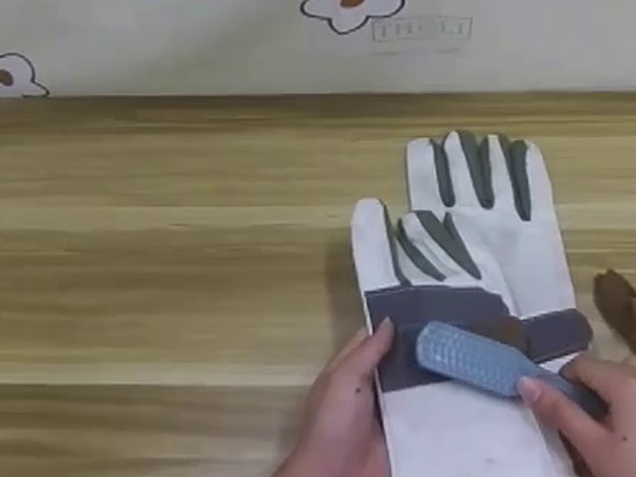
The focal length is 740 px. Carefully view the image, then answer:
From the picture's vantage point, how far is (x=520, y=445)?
505 mm

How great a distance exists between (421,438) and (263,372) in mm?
174

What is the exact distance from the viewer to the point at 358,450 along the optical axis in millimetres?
489

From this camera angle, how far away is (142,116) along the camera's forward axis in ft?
2.549

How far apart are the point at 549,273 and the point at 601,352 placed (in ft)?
0.255

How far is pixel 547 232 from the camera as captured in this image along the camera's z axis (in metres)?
0.661

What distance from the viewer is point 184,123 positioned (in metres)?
0.766

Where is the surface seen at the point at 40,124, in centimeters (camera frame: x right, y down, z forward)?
(-28.7, -11.8, 77.5)

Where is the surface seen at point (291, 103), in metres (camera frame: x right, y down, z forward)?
(-0.028, -0.142, 0.775)

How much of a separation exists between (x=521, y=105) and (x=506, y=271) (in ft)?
0.672

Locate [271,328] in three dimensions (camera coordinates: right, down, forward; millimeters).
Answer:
(-40, 78, 653)

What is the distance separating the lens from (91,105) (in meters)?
0.787

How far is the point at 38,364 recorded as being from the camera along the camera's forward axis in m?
0.656

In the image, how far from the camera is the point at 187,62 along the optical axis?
71.8 centimetres

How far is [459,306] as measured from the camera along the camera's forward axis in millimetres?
551
